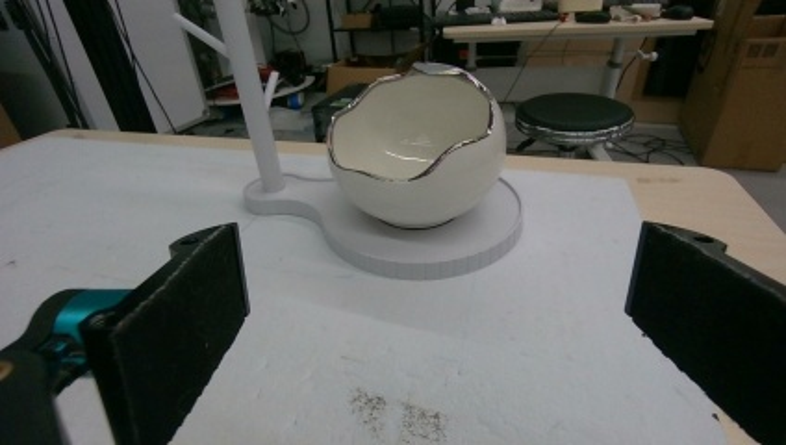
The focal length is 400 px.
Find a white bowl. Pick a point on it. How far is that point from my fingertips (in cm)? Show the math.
Where the fingertips would meet: at (424, 245), depth ≈ 11.2 cm
White bowl: at (416, 136), depth ≈ 35.6 cm
Forward = object depth − fingertip depth = 35.6 − 11.2 = 24.4 cm
Right of the fingertips ≈ 1.2 cm
Down from the fingertips ≈ -8.2 cm
Total distance = √(forward² + right² + down²) = √(24.4² + 1.2² + (-8.2)²) = 25.8 cm
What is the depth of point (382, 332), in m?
0.247
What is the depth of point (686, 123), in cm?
200.4
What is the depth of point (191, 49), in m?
2.518
